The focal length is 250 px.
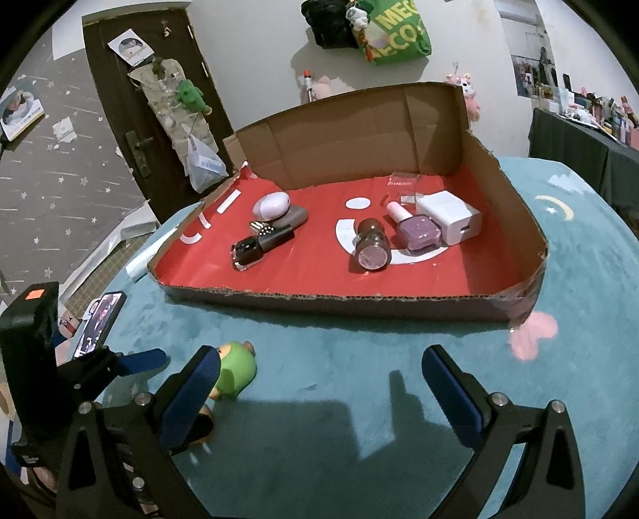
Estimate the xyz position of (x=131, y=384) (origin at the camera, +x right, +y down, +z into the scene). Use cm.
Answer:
(-20.7, 11.7, 18.9)

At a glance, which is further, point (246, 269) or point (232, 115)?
point (232, 115)

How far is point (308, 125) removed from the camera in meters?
0.31

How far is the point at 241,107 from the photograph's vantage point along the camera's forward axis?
1.24 m

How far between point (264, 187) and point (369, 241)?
0.889ft

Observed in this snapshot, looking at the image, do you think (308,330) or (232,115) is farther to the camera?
(232,115)

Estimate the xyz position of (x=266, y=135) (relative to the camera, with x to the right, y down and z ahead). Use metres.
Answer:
(-0.086, -0.229, 0.342)

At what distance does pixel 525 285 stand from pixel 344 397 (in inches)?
4.94

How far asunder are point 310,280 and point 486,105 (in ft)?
4.37

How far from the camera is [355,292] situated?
7.74 inches

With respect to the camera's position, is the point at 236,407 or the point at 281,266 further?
the point at 281,266

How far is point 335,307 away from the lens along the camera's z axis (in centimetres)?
16.0

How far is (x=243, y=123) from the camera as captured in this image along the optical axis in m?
1.32

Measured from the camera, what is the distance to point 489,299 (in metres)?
0.11

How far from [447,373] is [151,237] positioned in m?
0.68

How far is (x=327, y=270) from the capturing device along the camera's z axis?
0.23 m

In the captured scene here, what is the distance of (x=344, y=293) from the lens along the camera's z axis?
20.0 centimetres

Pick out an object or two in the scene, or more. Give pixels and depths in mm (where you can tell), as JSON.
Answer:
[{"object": "toy", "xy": [235, 375], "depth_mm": 148}, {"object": "white charger", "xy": [449, 215], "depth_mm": 194}, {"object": "cardboard box", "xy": [515, 208], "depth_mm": 122}, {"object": "phone", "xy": [100, 321]}]
